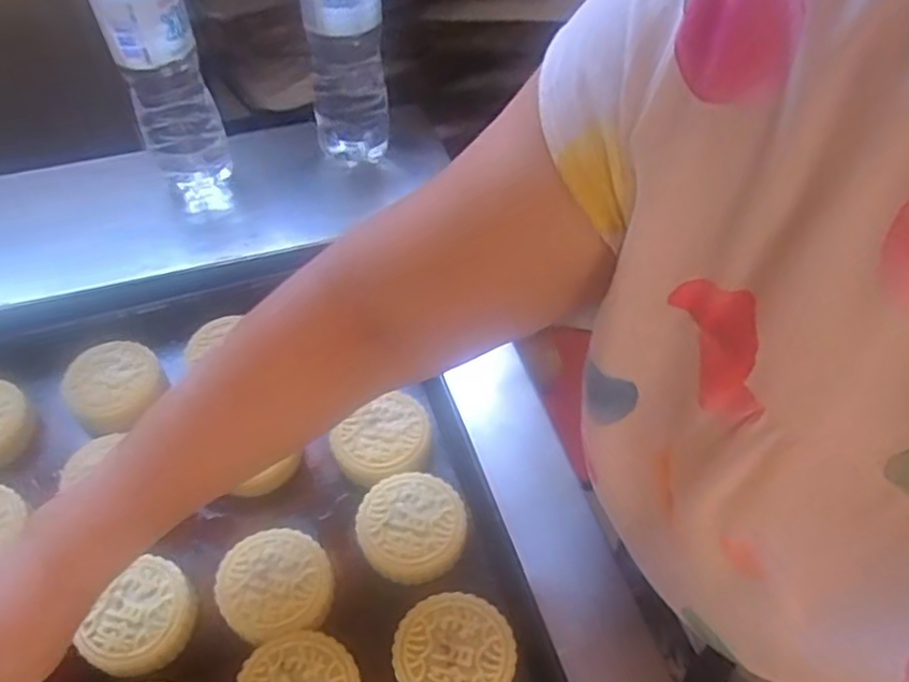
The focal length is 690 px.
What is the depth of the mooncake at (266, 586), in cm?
44.1
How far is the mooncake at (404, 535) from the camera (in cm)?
46.1
